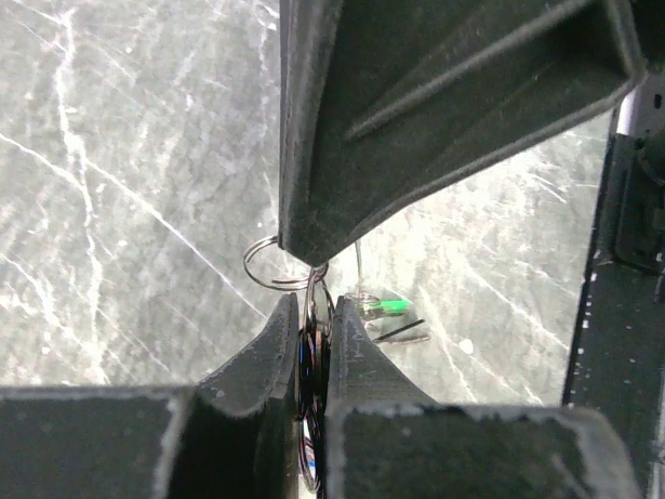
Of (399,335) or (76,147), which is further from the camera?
(76,147)

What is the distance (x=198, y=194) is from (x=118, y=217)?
65mm

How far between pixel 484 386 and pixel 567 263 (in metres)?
0.118

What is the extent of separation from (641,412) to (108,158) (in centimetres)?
45.3

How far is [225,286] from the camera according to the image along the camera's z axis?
356 mm

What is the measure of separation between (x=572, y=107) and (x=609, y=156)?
1.180 ft

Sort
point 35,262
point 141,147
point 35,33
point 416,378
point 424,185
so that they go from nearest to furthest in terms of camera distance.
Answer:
point 424,185 < point 416,378 < point 35,262 < point 141,147 < point 35,33

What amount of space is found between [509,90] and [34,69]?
1.554 feet

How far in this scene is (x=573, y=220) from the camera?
369 millimetres

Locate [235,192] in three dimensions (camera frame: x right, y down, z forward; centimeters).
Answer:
(-7.9, -4.7, 38.2)

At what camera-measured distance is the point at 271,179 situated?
386 mm

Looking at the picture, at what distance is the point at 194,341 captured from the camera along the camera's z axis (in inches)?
13.46

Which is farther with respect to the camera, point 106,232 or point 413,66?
point 106,232

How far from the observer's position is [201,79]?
1.382 ft

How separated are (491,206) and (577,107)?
299 millimetres

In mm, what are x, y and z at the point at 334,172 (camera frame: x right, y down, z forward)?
(1, -16, 97)

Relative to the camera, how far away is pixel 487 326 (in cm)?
34.1

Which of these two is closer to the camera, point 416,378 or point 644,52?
point 644,52

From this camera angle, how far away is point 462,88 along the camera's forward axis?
92mm

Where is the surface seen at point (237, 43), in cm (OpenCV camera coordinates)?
(-8.8, -19.1, 43.5)

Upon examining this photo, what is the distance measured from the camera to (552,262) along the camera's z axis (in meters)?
0.357

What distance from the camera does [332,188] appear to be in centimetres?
10.0

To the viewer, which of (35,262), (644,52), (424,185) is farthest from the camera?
(35,262)
